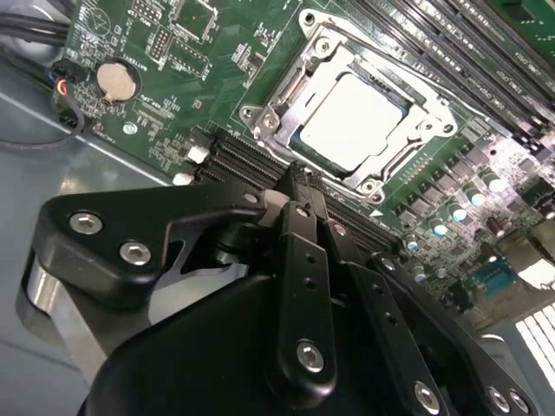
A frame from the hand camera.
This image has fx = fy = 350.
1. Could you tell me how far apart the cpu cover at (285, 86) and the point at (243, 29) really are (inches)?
1.3 inches
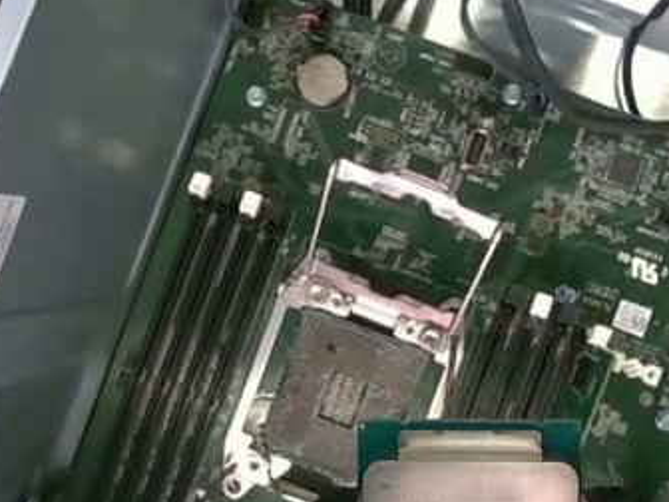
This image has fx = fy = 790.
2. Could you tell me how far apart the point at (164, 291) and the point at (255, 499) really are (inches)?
3.5 inches
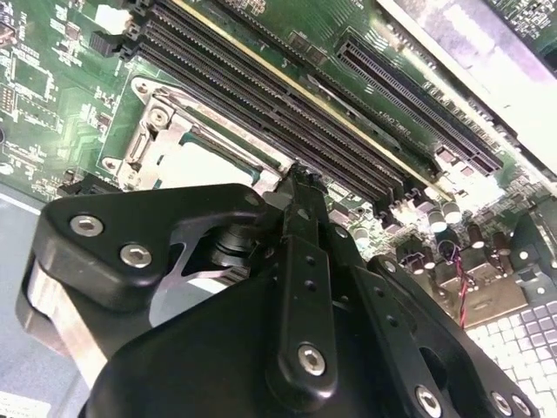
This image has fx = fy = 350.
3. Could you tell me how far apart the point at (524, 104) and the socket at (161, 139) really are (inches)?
5.6 inches
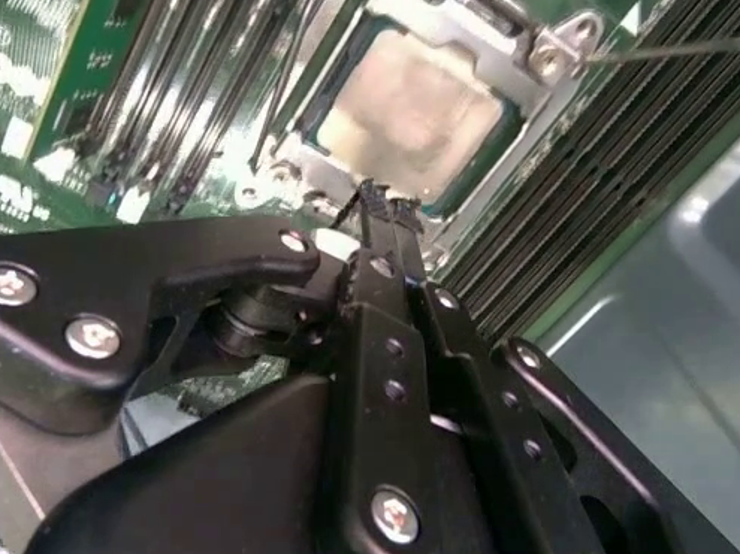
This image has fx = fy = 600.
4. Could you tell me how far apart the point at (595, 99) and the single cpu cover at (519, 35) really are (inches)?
1.3 inches
